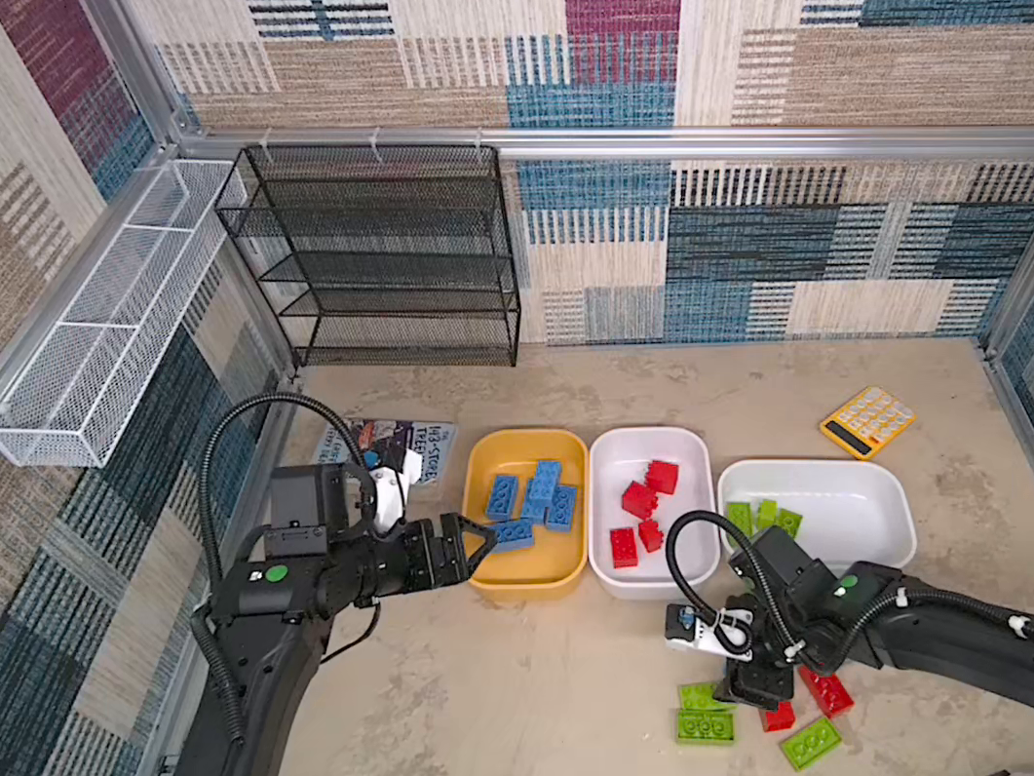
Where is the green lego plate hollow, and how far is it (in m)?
(693, 728), 0.831 m
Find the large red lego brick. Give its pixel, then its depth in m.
(641, 501), 1.017 m
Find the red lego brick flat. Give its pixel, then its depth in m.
(628, 544), 0.975 m
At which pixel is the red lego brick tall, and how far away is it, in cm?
(662, 477), 103.9 cm
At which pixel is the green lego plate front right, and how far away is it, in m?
(814, 742), 0.829 m
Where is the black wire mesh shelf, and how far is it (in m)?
(367, 255), 1.120 m
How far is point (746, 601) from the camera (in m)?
0.798
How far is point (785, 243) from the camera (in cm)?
114.4
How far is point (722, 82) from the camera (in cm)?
93.4
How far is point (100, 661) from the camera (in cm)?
80.7
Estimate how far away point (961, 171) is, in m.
1.051
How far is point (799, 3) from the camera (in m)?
0.865
